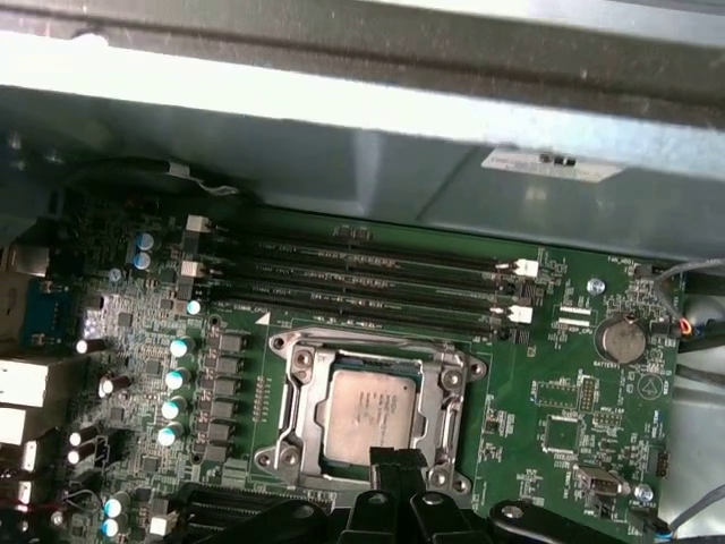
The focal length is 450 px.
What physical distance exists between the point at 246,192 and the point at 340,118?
0.15 metres

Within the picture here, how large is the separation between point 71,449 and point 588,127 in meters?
0.24

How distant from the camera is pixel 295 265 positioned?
0.21 metres

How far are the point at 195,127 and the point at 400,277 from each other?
0.376 feet

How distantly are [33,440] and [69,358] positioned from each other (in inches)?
1.52

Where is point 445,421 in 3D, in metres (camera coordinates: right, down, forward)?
(0.038, 0.066, 0.206)

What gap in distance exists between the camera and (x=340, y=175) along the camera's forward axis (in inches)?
6.30

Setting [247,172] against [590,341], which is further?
[590,341]

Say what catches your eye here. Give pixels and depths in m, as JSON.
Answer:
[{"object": "cpu cover", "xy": [448, 423], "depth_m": 0.205}, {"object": "coin battery", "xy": [622, 338], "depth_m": 0.207}]

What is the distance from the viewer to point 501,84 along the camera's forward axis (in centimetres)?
6.5

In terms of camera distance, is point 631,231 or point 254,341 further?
point 254,341

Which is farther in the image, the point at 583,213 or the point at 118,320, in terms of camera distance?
the point at 118,320

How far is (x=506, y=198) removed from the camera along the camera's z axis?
14.4cm

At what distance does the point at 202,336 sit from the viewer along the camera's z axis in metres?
0.21

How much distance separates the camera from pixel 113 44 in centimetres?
6.5

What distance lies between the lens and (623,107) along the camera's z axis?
0.07 metres

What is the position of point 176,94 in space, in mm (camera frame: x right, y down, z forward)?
(-28, -27, 66)

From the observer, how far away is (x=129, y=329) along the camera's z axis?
214mm
